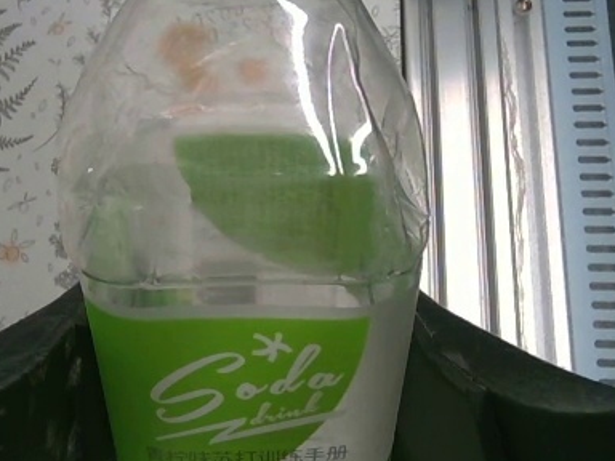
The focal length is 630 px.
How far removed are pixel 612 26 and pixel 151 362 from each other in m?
0.421

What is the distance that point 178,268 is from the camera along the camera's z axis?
3.27 inches

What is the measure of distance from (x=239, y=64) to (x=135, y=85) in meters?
0.015

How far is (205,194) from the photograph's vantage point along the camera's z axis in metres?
0.080

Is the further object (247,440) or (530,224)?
(530,224)

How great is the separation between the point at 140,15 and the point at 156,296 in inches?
1.54

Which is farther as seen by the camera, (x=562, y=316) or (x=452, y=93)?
(x=452, y=93)

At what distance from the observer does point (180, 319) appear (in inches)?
3.35

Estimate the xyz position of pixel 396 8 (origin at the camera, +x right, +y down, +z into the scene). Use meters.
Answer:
(0.060, -0.150, 0.423)

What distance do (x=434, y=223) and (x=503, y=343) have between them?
0.999 feet

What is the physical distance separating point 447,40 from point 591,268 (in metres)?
0.168

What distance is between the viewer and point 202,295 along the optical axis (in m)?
0.084

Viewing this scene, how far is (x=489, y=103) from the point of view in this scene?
1.344 feet

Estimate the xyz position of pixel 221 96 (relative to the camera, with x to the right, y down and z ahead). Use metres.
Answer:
(-0.011, -0.017, 0.080)

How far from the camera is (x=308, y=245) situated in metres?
0.083

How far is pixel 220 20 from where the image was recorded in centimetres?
8.0

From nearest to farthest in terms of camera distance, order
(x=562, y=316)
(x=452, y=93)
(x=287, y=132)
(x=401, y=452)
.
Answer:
(x=287, y=132) < (x=401, y=452) < (x=562, y=316) < (x=452, y=93)

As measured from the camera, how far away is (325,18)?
83 millimetres

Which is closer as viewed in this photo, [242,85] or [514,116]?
[242,85]

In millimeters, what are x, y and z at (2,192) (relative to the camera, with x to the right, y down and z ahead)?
(-208, -25, 408)

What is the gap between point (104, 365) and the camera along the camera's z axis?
0.095m

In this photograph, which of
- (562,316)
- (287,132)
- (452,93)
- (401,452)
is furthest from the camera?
(452,93)

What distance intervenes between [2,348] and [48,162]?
36.0 cm
